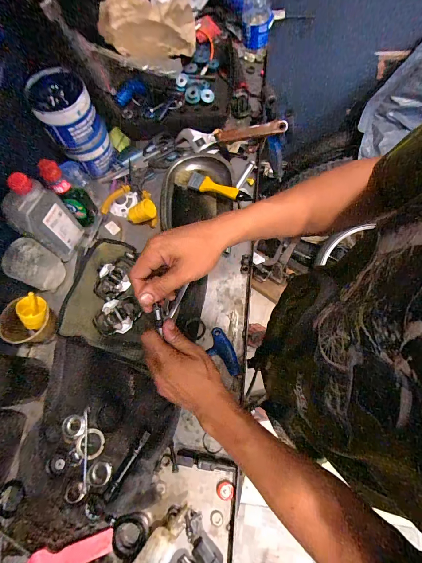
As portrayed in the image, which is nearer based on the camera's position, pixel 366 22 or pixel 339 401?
pixel 339 401

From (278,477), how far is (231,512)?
18.8 cm

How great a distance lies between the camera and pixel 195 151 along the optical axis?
2.106 feet

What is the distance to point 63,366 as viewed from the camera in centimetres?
50.7

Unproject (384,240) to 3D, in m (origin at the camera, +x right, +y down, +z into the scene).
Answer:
(0.175, -0.041, 0.287)

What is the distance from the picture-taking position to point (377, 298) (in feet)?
0.84

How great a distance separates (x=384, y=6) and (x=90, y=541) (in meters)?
1.26

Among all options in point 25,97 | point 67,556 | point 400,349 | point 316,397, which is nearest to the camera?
point 400,349

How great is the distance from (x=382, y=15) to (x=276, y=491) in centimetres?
106.5

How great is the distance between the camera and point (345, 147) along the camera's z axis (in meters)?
1.04

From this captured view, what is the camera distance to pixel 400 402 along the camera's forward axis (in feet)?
0.76

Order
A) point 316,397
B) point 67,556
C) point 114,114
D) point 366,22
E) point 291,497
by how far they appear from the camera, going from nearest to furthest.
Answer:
point 291,497
point 316,397
point 67,556
point 114,114
point 366,22

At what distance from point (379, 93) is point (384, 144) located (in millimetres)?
151

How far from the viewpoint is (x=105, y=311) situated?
520 mm

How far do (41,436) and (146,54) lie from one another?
2.641ft

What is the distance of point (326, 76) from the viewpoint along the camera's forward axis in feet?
2.97

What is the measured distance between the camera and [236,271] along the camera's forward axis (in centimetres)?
56.9

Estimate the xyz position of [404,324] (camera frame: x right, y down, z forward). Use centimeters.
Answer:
(14.8, 3.3, 21.8)

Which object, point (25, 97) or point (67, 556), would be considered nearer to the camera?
point (67, 556)

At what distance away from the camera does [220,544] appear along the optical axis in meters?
0.43

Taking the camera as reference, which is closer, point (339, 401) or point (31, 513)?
point (339, 401)

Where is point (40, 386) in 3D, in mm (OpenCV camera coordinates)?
(-296, 183, 494)

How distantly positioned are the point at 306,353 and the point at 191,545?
0.35 meters
